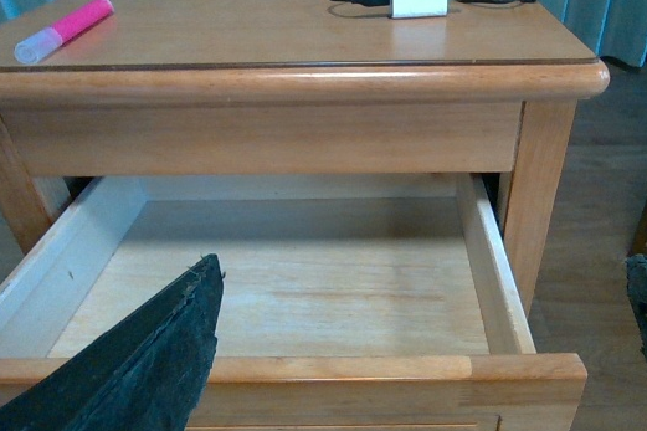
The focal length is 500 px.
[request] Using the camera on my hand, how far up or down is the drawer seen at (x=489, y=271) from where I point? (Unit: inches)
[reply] Down: 7.2 in
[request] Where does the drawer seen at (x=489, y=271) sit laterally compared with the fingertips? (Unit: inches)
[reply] Right: 2.9 in
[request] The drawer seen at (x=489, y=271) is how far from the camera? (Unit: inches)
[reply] About 14.2 in
